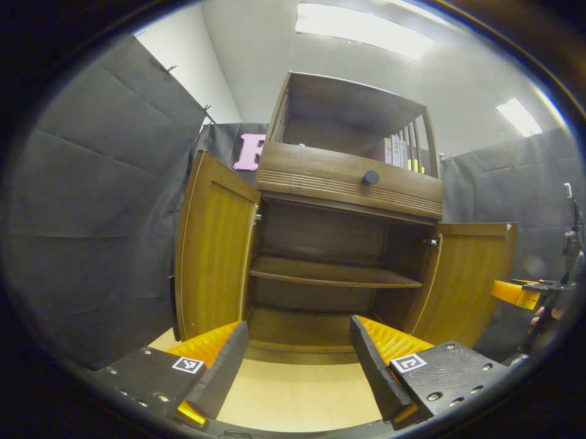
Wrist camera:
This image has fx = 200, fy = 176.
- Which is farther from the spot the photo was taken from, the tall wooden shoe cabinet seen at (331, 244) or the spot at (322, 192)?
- The tall wooden shoe cabinet seen at (331, 244), it's more distant.
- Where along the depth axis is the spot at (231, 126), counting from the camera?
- About 114.0 cm.
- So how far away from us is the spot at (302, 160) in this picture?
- That's 43.2 cm.
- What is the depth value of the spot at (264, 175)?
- Roughly 42.6 cm from the viewpoint.
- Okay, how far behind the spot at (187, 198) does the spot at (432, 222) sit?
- Just about 25.8 cm.
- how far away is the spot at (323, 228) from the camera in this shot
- Somewhere near 70.3 cm.
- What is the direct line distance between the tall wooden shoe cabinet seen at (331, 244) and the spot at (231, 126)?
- Looks like 108.4 cm.
